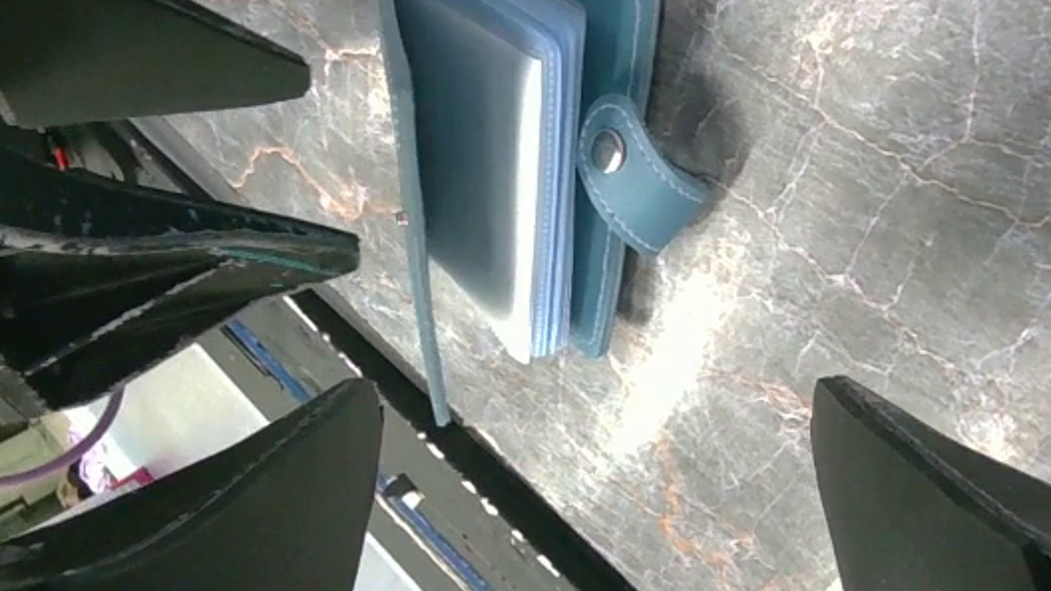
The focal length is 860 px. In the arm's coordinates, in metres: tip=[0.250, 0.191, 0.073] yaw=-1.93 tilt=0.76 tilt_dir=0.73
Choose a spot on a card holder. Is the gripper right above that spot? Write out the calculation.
Card holder: at (546, 188)
Where the gripper would land: (789, 250)
Offset right in the image ≈ -0.052 m
Offset up in the image ≈ 0.008 m
Image right, in the arm's axes = (cos(yaw), sin(yaw)) = (cos(-1.93), sin(-1.93)) = (-0.352, -0.936)
Image up, in the arm's axes = (-sin(yaw), cos(yaw)) = (0.936, -0.352)
Move = offset right × image right + offset up × image up = -0.052 × (-0.352, -0.936) + 0.008 × (0.936, -0.352) = (0.026, 0.046) m
Target = tip + move = (0.250, 0.191) + (0.026, 0.046) = (0.276, 0.237) m
Length of the move = √(0.026² + 0.046²) = 0.053 m
Lined up (within 0.02 m)? 0.053 ≥ 0.02, so no
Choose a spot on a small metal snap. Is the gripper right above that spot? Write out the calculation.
Small metal snap: at (610, 144)
Where the gripper would land: (789, 250)
Offset right in the image ≈ -0.037 m
Offset up in the image ≈ 0.021 m
Image right, in the arm's axes = (cos(yaw), sin(yaw)) = (cos(-1.93), sin(-1.93)) = (-0.352, -0.936)
Image up, in the arm's axes = (-sin(yaw), cos(yaw)) = (0.936, -0.352)
Move = offset right × image right + offset up × image up = -0.037 × (-0.352, -0.936) + 0.021 × (0.936, -0.352) = (0.033, 0.027) m
Target = tip + move = (0.250, 0.191) + (0.033, 0.027) = (0.283, 0.218) m
Length of the move = √(0.033² + 0.027²) = 0.043 m
Lined up (within 0.02 m)? 0.043 ≥ 0.02, so no
